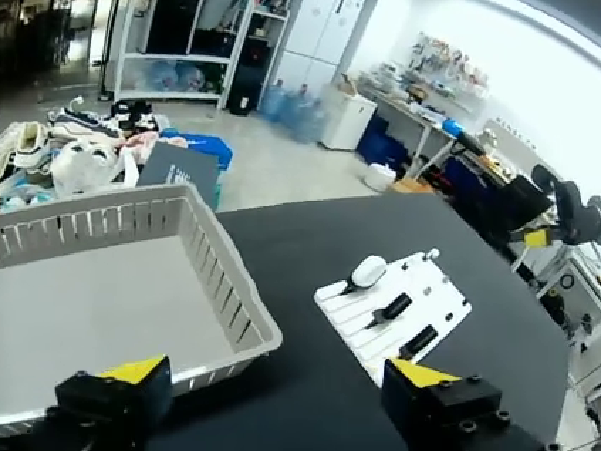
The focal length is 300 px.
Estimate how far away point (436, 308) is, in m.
0.449
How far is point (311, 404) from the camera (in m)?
0.287
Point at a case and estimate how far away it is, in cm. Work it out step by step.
Position in the image: (368, 271)
Edge pixels: (354, 286), (382, 258)
Size in the image = sqrt((382 - 354)^2 + (286 - 258)^2) = 40 px
Physical size ≈ 5.4 cm
Distance = focal length * physical size / size in the image = 300 * 5.4 / 40 = 40.5 cm
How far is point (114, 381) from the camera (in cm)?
7.5
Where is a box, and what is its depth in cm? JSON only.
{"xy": [232, 305], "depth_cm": 30.3}
